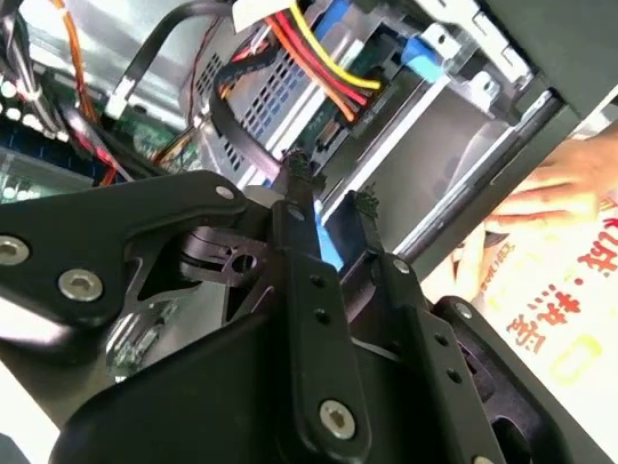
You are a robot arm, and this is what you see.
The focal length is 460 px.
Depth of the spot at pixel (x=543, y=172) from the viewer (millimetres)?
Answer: 429 millimetres
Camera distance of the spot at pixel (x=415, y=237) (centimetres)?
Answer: 22.5 centimetres
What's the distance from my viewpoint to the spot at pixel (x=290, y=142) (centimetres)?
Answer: 18.8 centimetres
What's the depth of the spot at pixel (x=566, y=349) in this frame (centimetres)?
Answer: 55.8 centimetres
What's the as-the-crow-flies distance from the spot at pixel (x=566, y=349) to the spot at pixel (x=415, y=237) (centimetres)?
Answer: 44.3 centimetres
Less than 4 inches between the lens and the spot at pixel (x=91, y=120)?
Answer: no
